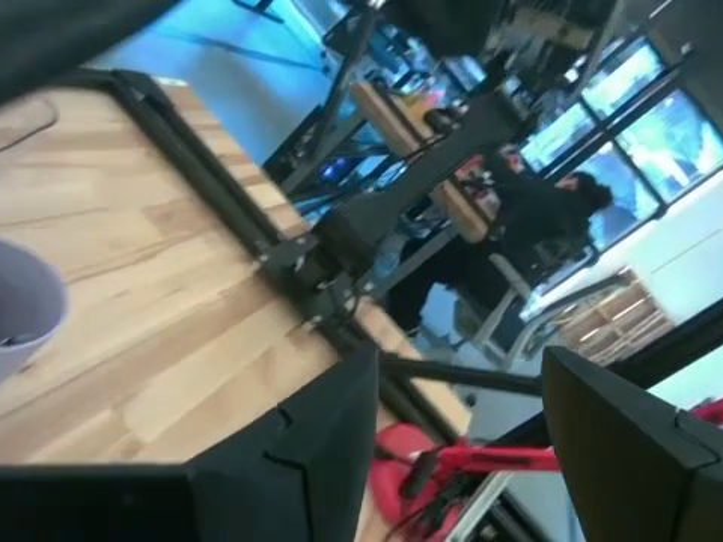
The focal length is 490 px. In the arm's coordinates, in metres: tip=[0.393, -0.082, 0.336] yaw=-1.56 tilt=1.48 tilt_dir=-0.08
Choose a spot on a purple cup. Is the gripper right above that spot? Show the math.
Purple cup: at (15, 292)
Where the gripper would land: below the image
Gap right in the image ~ -0.118 m
Gap up in the image ~ 0.162 m
Image right, in the arm's axes = (cos(yaw), sin(yaw)) = (cos(-1.56), sin(-1.56)) = (0.011, -1.000)
Image up, in the arm's axes = (-sin(yaw), cos(yaw)) = (1.000, 0.011)
Move = gap right * image right + gap up * image up = -0.118 * (0.011, -1.000) + 0.162 * (1.000, 0.011) = (0.161, 0.120) m
Target = tip + move = (0.393, -0.082) + (0.161, 0.120) = (0.554, 0.038) m
Length of the move = sqrt(0.161**2 + 0.120**2) = 0.201 m
Lined up (within 0.02 m)? 0.201 >= 0.02, so no
